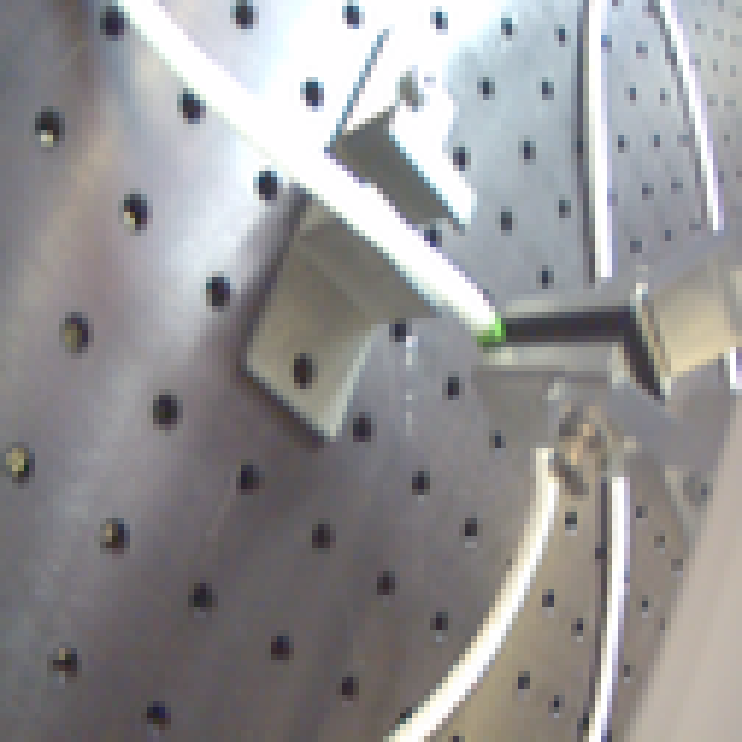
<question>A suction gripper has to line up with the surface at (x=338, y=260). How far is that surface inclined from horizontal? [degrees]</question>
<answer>87 degrees.</answer>
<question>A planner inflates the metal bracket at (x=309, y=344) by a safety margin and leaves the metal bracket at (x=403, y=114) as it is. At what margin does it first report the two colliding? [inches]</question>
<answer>0.5 in.</answer>
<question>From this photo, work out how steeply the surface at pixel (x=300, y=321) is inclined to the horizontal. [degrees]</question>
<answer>1 degree.</answer>
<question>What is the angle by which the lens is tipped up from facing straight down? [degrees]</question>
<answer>36 degrees.</answer>
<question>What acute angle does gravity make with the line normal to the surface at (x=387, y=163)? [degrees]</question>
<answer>86 degrees.</answer>
